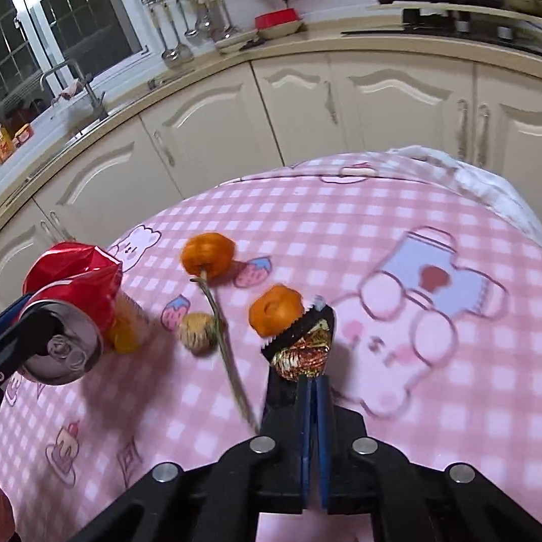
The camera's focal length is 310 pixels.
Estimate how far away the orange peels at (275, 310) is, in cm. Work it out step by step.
Actual size ~ 3.5 cm
Edge pixels: (253, 328), (298, 292)
Size in the image = sqrt((298 - 253)**2 + (328 - 292)**2) = 58 px
Distance = focal length * actual size / size in the image = 310 * 3.5 / 58 = 18.7 cm
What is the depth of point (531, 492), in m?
0.099
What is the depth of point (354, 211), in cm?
23.6
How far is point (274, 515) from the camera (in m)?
0.124
